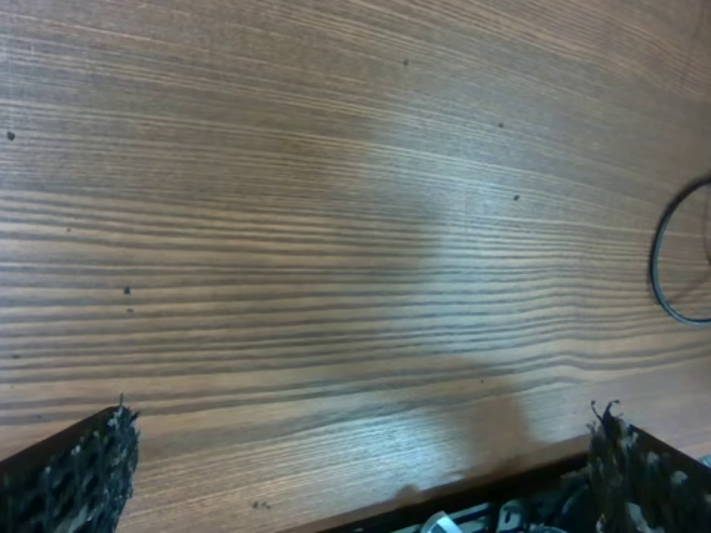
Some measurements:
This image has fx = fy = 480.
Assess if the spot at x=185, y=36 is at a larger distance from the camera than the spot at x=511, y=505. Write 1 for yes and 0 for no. 0
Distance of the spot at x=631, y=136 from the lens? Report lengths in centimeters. 39.1
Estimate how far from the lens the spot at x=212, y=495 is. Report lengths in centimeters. 29.9
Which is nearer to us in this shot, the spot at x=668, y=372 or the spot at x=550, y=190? spot at x=550, y=190
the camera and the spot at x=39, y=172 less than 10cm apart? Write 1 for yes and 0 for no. 0
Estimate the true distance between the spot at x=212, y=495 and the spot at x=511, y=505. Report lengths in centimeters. 24.4
